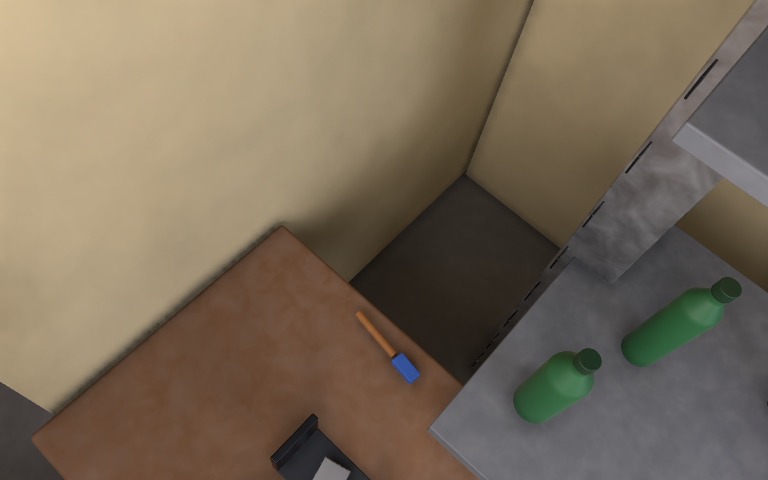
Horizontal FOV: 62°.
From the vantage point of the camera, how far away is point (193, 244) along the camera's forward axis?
3.673 ft

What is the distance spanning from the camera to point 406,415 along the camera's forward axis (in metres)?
1.172

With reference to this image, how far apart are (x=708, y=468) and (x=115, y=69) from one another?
3.675ft

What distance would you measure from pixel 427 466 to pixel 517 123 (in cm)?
122.2

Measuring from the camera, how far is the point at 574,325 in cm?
120.5

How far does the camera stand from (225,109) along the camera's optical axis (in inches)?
36.43

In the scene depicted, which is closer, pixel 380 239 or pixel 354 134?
pixel 354 134

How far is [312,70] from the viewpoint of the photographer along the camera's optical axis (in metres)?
1.044

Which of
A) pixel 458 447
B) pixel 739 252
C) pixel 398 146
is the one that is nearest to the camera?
pixel 458 447

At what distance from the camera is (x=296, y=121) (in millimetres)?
1116

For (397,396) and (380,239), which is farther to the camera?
(380,239)

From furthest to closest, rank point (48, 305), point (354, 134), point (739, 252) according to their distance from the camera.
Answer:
point (739, 252) → point (354, 134) → point (48, 305)

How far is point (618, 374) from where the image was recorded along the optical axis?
116.8 centimetres

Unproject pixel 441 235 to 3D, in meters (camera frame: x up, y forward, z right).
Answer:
(0.016, 2.256, 0.205)

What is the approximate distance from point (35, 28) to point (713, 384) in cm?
120.1

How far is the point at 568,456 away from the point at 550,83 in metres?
1.103

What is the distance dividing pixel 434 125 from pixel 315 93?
69.0 cm

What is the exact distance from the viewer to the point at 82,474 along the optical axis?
1070 millimetres

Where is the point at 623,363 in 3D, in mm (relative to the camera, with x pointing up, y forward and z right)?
(-230, 1179, 446)

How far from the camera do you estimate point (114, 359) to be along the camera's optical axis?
1.175 meters

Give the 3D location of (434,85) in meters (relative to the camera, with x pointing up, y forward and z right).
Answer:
(0.374, 1.534, 0.122)

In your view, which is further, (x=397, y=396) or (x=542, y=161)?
(x=542, y=161)

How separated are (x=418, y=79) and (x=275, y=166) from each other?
0.444 meters
